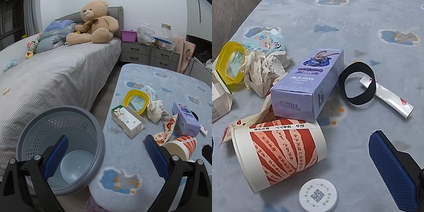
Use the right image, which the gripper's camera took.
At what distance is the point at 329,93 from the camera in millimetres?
222

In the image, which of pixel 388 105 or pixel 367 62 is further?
pixel 367 62

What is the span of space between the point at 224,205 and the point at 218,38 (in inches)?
26.45

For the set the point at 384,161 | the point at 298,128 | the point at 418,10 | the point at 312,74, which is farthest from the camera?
the point at 418,10

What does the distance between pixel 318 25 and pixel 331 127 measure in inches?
9.93

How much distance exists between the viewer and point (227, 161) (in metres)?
0.218

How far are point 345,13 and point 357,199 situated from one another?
390mm

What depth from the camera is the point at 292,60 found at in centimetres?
32.9

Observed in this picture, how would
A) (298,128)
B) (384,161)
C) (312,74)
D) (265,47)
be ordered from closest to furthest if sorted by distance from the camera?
(384,161), (298,128), (312,74), (265,47)

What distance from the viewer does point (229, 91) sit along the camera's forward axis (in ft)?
0.836

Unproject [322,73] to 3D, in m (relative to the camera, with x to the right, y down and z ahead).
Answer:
(0.005, -0.034, 0.206)

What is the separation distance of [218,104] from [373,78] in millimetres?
216

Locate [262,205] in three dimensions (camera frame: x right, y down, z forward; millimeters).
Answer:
(-55, 110, 186)

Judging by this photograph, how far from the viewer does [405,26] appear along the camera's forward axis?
0.373 meters

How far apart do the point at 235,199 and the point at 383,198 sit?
0.159m

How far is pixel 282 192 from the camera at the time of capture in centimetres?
19.5

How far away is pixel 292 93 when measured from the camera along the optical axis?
0.572 ft

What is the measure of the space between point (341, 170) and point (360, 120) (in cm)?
7.0

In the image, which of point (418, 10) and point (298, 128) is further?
point (418, 10)

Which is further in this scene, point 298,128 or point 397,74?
point 397,74

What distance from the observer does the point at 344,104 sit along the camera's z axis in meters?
0.263

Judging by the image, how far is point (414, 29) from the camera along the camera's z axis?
0.364 meters

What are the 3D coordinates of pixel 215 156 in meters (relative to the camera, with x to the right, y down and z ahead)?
(-0.129, 0.070, 0.222)
